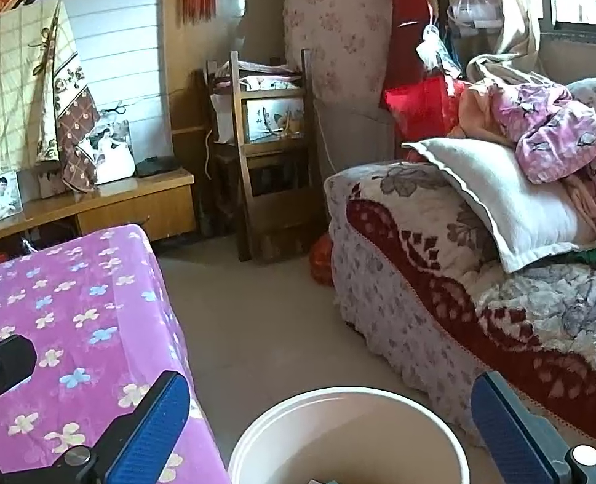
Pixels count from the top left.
[INFO] camera-to-wooden chair near 269,163 distance: 1.65 m
[INFO] camera-to-point at 415,166 distance: 0.90 m
[INFO] camera-to-point at 313,234 distance: 1.72 m
[INFO] camera-to-low cabinet near 106,206 distance: 1.48 m
[INFO] camera-to-point at 379,24 distance: 1.53 m
